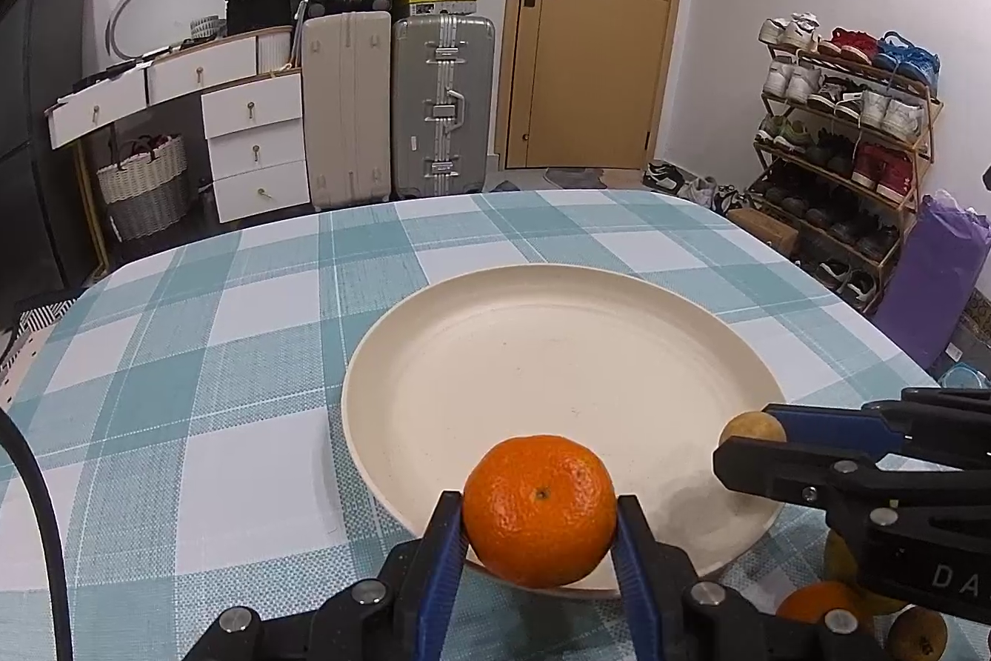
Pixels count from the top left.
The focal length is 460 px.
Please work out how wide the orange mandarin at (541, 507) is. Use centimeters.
approx. 3.7 cm

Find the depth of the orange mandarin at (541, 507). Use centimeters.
approx. 10.0 cm

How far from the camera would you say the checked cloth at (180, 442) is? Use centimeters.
approx. 19.8 cm

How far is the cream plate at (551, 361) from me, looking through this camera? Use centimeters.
approx. 26.7 cm

